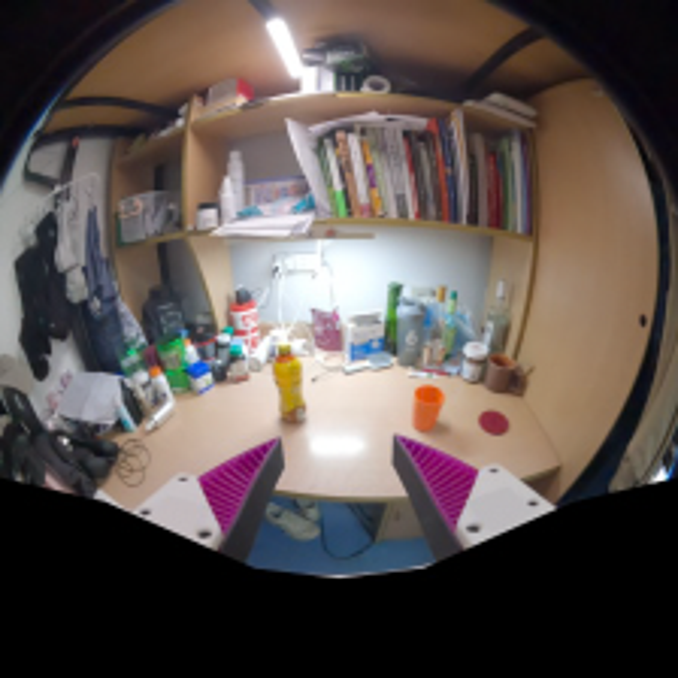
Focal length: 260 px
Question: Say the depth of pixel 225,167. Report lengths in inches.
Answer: 29.8 in

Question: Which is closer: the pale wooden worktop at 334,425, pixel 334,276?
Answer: the pale wooden worktop at 334,425

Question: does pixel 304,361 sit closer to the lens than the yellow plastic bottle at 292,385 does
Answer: no

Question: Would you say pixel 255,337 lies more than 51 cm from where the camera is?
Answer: yes

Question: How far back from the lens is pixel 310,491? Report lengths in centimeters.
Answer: 45.0 cm

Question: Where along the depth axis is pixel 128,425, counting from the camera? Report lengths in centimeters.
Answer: 51.8 cm

